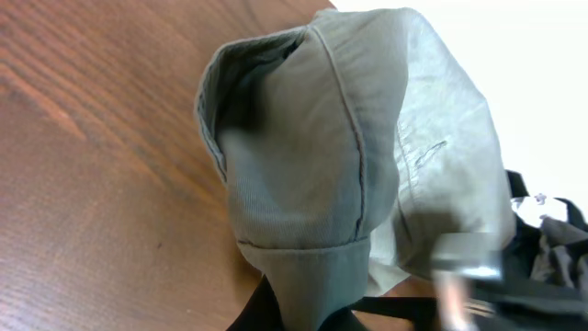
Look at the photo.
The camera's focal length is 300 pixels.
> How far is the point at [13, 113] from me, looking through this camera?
~22.6 centimeters
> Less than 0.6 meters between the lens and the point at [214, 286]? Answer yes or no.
Yes
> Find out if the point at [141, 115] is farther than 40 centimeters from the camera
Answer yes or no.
No
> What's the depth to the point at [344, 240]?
~9.5 centimeters
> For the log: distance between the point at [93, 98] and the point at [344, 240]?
~26.2 centimeters
